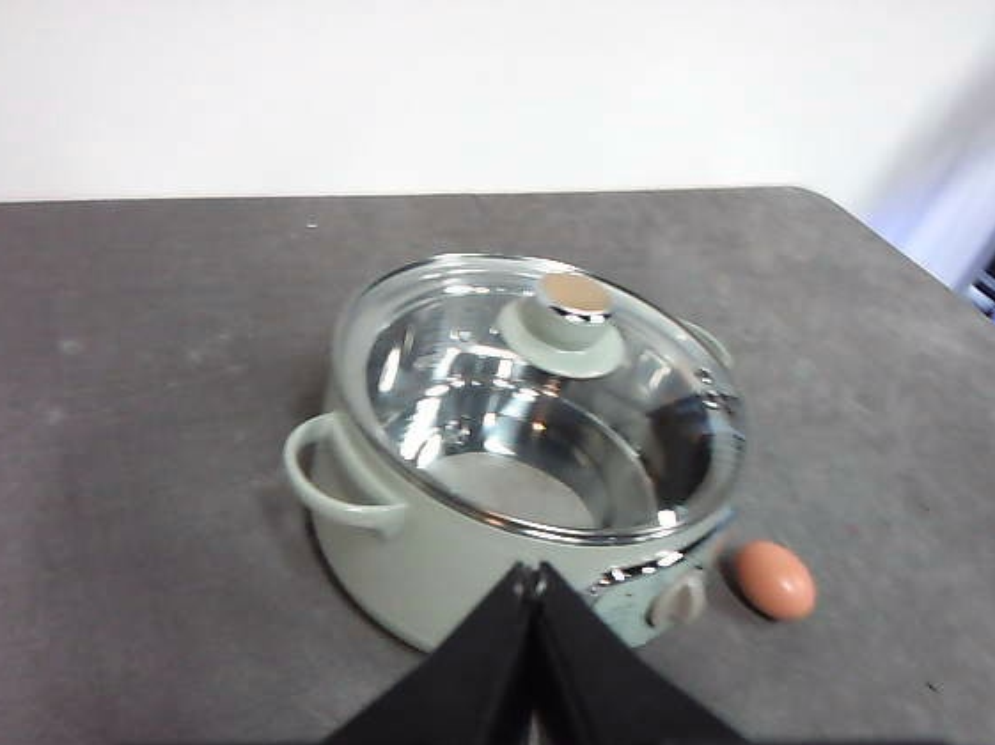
**Question:** A scan reads the image's pixels row by row starting from the bottom. Which does it reach first, the brown egg @ (775, 580) or the lid? Return JSON.
**Answer:** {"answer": "the brown egg"}

**Question:** Treating the picture as a map oriented with south at the top, which is further south: the brown egg @ (775, 580) or the lid? Return JSON.
**Answer:** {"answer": "the lid"}

**Question:** If I tell you to grab whichever is farther right in the image, which do you take, the brown egg @ (775, 580) or the lid? Return JSON.
**Answer:** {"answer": "the brown egg"}

**Question:** If something is placed just right of the lid in the picture, is it on the side of the lid that faces the brown egg @ (775, 580)? Return JSON.
**Answer:** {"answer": "yes"}

